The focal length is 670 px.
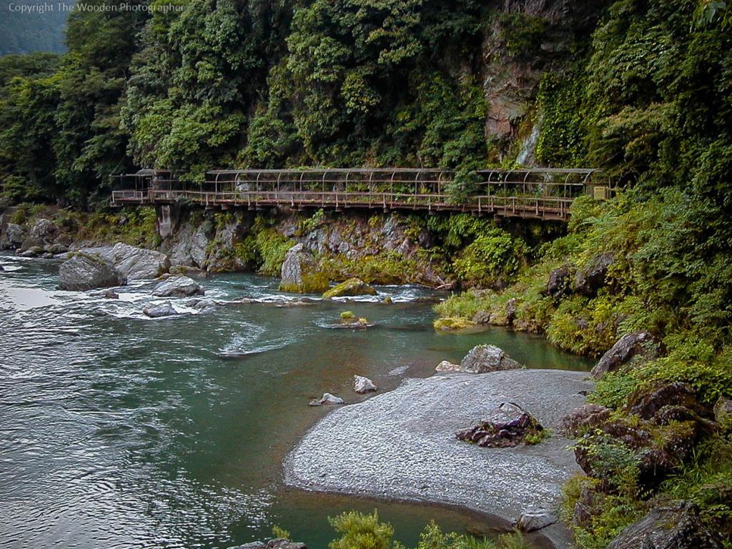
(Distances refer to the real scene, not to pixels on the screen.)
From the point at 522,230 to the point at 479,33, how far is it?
37.1 ft

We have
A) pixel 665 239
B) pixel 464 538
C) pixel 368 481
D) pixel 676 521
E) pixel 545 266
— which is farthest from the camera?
pixel 545 266

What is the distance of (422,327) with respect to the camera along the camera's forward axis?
22469mm

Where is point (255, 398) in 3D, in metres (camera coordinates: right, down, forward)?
(-2.58, 2.90, 15.55)

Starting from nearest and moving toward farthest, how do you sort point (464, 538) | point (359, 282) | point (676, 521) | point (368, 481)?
point (676, 521), point (464, 538), point (368, 481), point (359, 282)

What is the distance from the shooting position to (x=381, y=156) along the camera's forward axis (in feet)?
116

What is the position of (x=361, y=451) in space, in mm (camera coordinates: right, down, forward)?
(-85, 3232, 12156)

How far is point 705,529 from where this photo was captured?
6.59 metres

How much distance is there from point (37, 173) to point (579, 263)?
159 feet

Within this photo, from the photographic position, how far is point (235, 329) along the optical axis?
2288cm

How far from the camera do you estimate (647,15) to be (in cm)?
2125

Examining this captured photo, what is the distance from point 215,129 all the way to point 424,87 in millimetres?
13352

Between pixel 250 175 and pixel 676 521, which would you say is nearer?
pixel 676 521

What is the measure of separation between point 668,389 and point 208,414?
9221 mm

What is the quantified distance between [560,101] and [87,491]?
83.4ft

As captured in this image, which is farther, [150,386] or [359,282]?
[359,282]

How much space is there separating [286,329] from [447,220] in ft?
37.3

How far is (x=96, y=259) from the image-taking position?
1252 inches

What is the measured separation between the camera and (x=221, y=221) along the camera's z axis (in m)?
39.3

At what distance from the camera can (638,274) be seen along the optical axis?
1510cm

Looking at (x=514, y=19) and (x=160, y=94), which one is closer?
(x=514, y=19)

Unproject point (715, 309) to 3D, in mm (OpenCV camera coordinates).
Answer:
(6317, 627, 12039)

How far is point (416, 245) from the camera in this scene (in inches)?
1244
